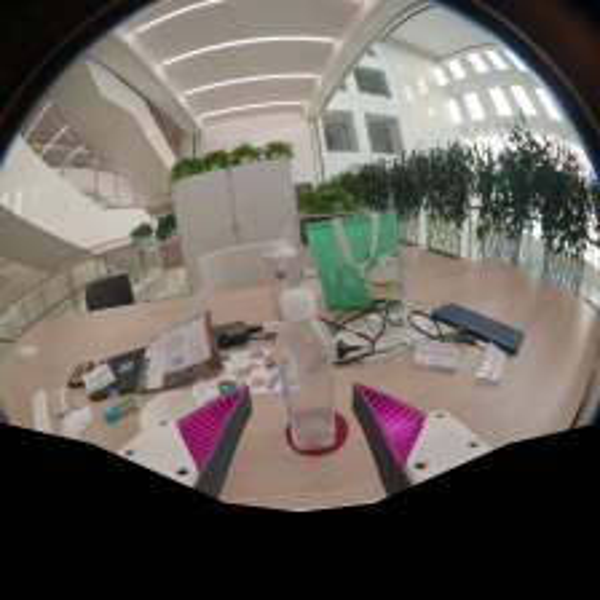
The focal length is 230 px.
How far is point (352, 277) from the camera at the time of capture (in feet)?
2.08

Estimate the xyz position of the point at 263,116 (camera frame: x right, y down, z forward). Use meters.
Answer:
(-1.041, -5.038, 4.923)

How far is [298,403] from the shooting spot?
202mm

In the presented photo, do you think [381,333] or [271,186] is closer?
[381,333]

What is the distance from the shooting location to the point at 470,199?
78.55 inches

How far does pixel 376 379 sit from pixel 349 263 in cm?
33.5

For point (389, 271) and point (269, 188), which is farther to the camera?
point (269, 188)

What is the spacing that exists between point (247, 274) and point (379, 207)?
9.937 feet

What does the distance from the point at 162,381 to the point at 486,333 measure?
28.89 inches

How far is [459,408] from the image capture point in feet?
0.91

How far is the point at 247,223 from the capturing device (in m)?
2.73

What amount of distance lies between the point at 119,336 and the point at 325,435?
0.77 meters

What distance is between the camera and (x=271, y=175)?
8.413 feet

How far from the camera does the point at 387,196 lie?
3139 mm

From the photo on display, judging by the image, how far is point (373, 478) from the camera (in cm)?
21.0

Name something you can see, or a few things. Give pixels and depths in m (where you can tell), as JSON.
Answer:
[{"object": "light wooden table", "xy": [282, 478], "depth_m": 0.228}, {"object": "green bag", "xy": [352, 261], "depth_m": 0.619}, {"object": "brown box", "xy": [172, 349], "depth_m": 0.500}, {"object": "clear plastic water bottle", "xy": [312, 376]}, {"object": "red coaster", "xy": [341, 432], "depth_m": 0.292}, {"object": "dark flat case", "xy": [483, 328], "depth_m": 0.437}]

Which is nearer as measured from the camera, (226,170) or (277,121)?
(226,170)

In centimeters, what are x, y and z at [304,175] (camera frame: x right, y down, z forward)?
(6.6, -324.5, 556.9)
